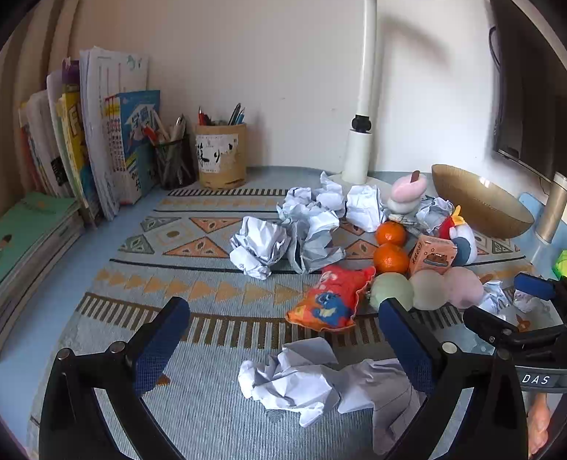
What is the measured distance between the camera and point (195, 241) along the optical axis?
26.6 cm

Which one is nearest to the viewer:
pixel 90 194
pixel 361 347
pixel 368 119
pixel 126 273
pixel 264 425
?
pixel 264 425

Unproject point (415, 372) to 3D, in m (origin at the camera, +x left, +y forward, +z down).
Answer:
(-0.049, 0.061, 0.053)

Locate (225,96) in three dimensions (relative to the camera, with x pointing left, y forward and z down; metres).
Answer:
(0.117, 0.387, -0.270)

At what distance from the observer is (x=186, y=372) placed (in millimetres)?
129

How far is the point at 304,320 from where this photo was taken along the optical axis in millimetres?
161

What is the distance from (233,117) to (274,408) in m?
0.412

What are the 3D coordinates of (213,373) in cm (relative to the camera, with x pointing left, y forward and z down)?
(5.0, 13.2, 10.2)

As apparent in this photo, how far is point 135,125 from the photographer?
0.310 metres

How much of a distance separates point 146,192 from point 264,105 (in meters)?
0.293

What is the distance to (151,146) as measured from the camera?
0.381 m

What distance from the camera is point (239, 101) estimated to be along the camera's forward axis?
39.5 cm

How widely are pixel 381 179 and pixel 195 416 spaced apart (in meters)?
0.521

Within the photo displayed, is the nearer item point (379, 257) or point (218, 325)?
point (218, 325)

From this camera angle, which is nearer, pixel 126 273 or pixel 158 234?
pixel 126 273

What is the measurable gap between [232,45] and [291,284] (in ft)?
1.460

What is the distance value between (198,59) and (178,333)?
484mm

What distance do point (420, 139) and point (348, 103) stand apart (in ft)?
0.642

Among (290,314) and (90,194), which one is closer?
(290,314)

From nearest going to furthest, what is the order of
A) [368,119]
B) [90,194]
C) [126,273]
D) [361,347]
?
1. [361,347]
2. [126,273]
3. [90,194]
4. [368,119]

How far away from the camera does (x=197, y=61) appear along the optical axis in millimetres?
340

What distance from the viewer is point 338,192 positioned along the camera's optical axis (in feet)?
0.990

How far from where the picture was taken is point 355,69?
35.2 cm
